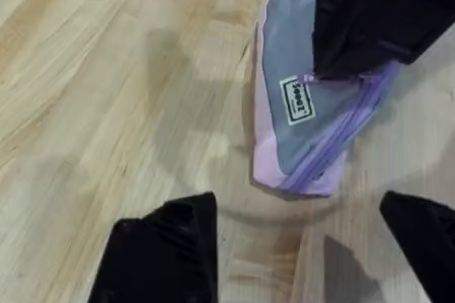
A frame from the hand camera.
Grasp planning: width of the small white label, in cm? Round it.
Answer: 2 centimetres.
i need the depth for the bag
Report lengths in cm. Round it.
Answer: 26 centimetres.
